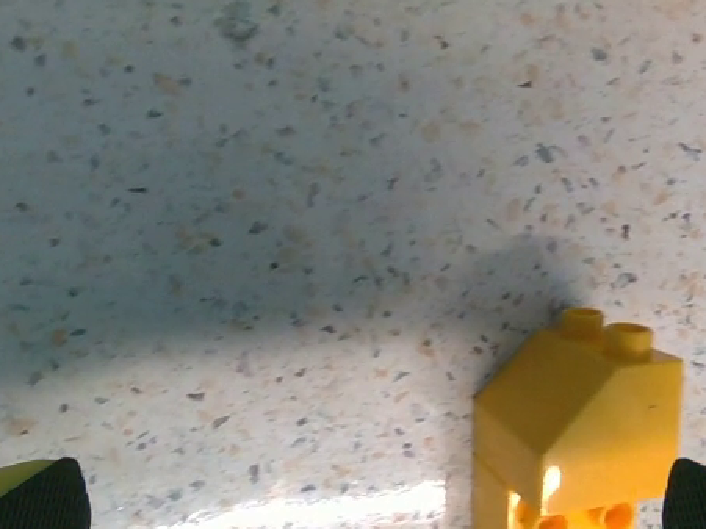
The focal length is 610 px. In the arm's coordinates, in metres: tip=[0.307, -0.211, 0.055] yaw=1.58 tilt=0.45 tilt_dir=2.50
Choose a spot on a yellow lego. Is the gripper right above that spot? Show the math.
Yellow lego: at (578, 420)
Spot straight below the gripper: (320, 403)
Offset right in the picture ≈ 0.044 m
Offset up in the picture ≈ 0.004 m
Picture right, in the arm's axes = (cos(yaw), sin(yaw)) = (cos(1.58), sin(1.58)) = (-0.009, 1.000)
Picture up, in the arm's axes = (-sin(yaw), cos(yaw)) = (-1.000, -0.009)
Move = offset right · picture right + offset up · picture up = 0.044 · (-0.009, 1.000) + 0.004 · (-1.000, -0.009) = (-0.004, 0.044) m
Target = tip + move = (0.307, -0.211) + (-0.004, 0.044) = (0.303, -0.167) m
Length of the move = √((-0.004)² + 0.044²) = 0.044 m
Lined up (within 0.02 m)? 0.044 ≥ 0.02, so no
